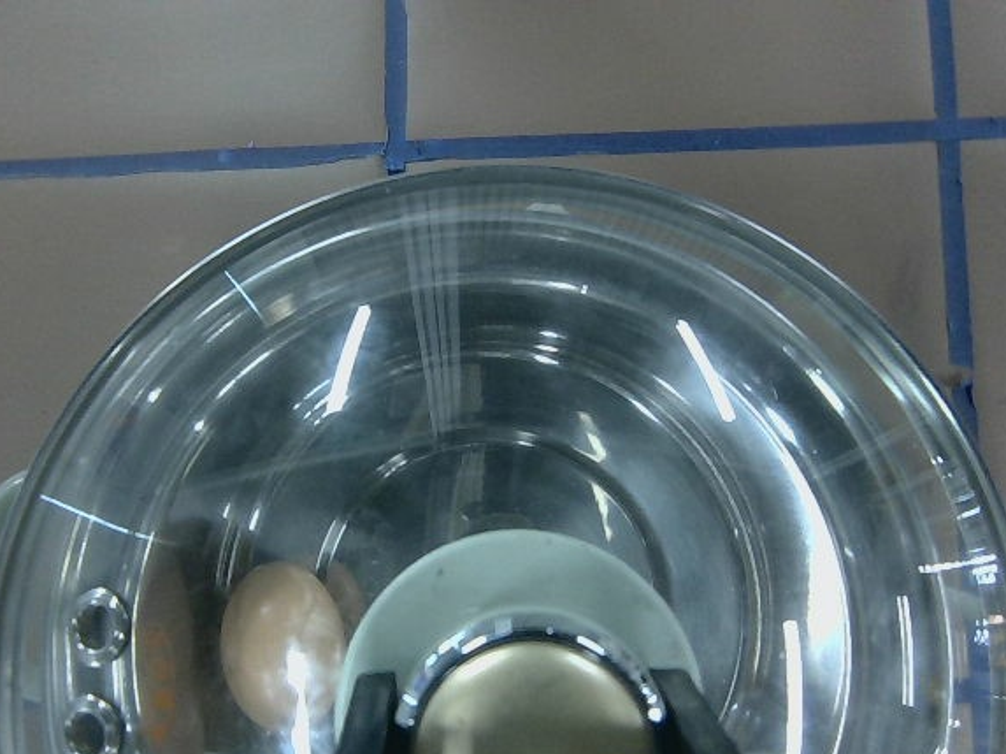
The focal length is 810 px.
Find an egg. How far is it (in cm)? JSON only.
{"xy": [283, 645], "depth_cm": 22.1}
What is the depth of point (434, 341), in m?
0.217
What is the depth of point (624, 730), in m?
0.134
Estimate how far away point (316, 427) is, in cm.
22.4
